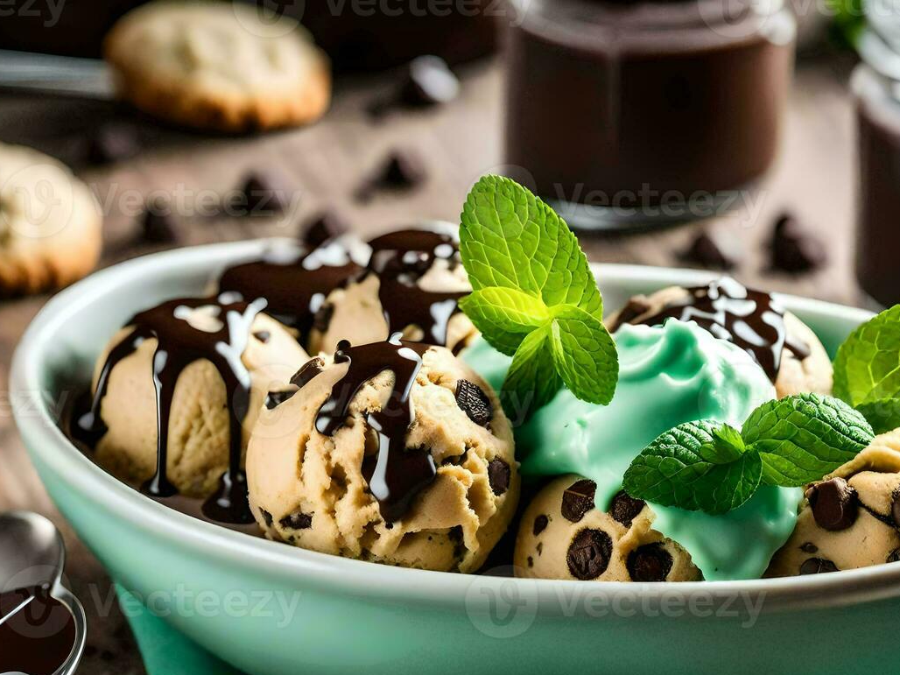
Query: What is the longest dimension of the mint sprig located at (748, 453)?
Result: 4.5 cm
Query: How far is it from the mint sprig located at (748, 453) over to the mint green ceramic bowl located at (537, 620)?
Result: 5.1 cm
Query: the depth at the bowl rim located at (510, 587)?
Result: 35.3 cm
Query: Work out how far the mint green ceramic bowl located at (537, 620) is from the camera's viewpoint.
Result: 35.4 cm
